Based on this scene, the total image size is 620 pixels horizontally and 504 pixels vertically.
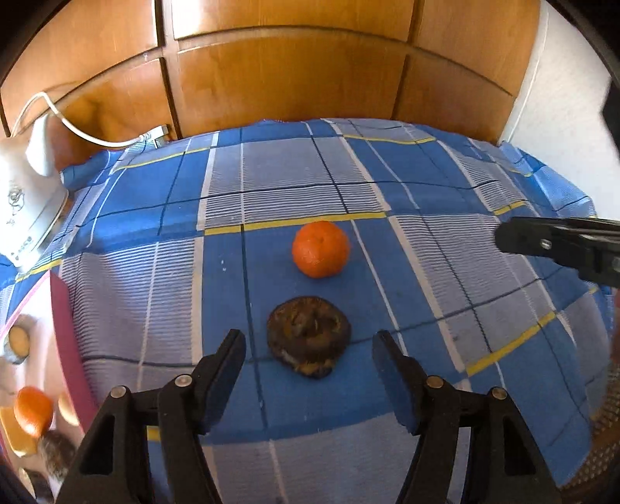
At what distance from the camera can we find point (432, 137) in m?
0.309

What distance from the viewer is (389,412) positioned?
0.120 m

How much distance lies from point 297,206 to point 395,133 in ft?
0.808

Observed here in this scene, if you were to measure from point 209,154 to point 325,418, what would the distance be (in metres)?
0.297

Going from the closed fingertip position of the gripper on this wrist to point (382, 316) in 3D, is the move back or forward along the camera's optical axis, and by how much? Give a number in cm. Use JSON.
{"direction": "forward", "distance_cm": 2.6}

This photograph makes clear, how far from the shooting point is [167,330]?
0.138 metres

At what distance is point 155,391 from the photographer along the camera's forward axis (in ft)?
0.223

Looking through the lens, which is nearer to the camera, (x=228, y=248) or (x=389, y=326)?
(x=389, y=326)

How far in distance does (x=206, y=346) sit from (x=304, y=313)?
67 mm

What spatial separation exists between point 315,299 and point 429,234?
0.452 feet

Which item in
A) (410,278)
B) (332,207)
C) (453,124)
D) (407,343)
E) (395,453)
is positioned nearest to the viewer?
(395,453)

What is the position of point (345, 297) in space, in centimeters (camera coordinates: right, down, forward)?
(2.6, 1.8, 16.4)

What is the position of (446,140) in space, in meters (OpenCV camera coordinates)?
(0.261, -0.247, 0.345)

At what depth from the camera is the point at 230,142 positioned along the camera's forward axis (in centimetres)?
27.0

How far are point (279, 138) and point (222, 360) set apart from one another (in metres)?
0.283

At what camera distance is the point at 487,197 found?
9.83 inches

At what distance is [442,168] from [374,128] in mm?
124

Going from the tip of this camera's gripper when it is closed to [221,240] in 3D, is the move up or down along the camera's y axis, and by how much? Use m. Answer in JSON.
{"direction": "up", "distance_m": 0.059}

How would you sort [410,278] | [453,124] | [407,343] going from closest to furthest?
[407,343]
[410,278]
[453,124]

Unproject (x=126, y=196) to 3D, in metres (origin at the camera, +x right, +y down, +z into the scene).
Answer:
(-0.205, -0.084, 0.203)

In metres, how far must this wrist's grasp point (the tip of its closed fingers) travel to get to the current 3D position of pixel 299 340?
0.010

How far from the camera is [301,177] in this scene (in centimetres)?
23.3

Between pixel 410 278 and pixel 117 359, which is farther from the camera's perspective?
pixel 410 278

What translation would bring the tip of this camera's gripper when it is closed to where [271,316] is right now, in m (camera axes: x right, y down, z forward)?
(-0.021, -0.008, 0.004)

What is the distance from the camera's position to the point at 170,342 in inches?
5.27

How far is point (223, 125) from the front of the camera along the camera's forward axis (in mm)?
314

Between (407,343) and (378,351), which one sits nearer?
(378,351)
